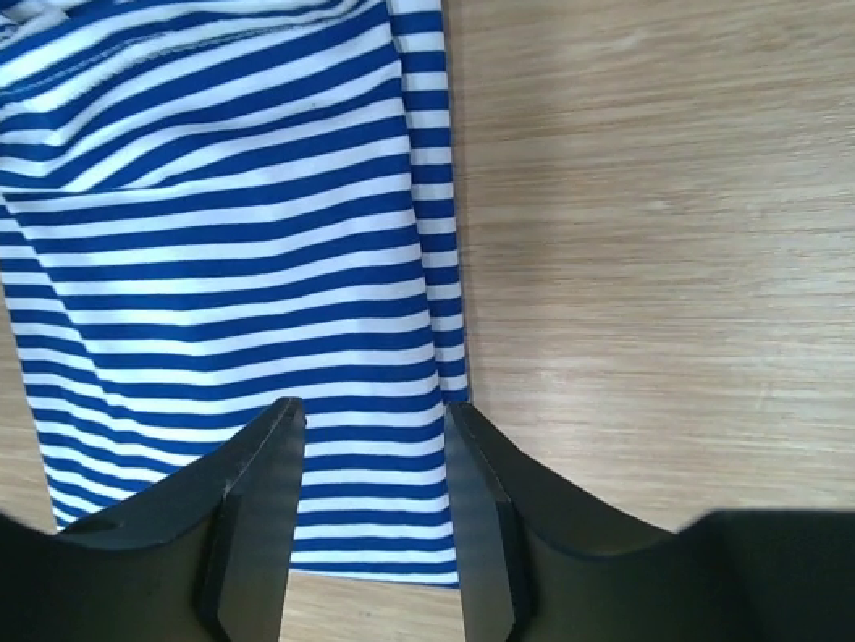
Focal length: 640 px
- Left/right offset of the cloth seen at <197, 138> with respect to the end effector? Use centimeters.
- Left 4.8 cm.
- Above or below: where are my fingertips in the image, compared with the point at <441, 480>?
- Above.
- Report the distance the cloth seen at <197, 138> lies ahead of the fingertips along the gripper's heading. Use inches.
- 2.7 in.
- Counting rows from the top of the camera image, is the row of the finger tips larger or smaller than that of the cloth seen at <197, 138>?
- Larger.
